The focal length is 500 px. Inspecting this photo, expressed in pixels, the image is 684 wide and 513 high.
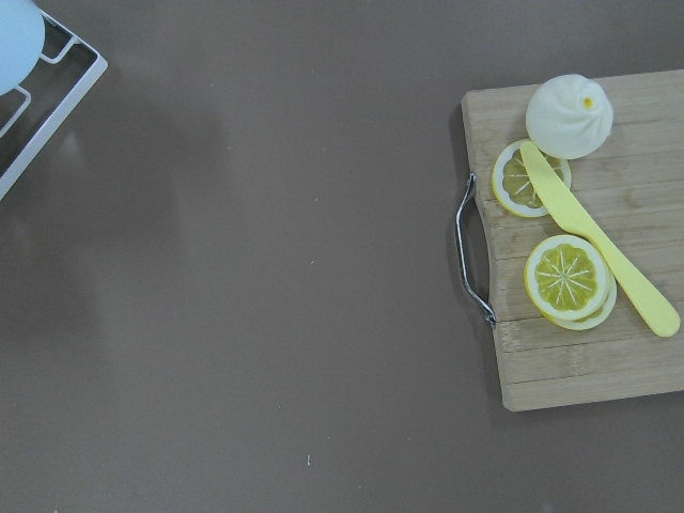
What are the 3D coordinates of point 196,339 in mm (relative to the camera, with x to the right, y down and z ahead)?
(-109, 60, 372)

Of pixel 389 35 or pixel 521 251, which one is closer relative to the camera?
pixel 521 251

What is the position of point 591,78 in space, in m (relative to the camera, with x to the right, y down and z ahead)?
(0.192, -0.140, 0.383)

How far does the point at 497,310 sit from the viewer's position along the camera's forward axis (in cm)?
36.2

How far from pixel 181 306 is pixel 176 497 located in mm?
139

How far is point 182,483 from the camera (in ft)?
1.187

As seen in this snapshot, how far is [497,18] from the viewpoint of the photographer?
0.398 meters

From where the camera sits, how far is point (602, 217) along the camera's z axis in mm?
371

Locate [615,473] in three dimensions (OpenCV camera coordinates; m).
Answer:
(0.200, 0.157, 0.363)

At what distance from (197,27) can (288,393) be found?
0.296m

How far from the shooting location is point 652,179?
1.225ft

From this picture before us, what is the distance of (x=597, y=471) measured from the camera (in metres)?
0.363

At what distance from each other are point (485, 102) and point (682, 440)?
29.1cm

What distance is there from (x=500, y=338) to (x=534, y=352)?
0.026 metres

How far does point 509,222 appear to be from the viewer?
368mm

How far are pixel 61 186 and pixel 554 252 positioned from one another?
371mm

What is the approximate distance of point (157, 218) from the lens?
1.248ft

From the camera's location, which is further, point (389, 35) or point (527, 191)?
point (389, 35)

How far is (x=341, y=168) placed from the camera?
38.5 cm

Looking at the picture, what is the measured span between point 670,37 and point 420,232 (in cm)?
25.9
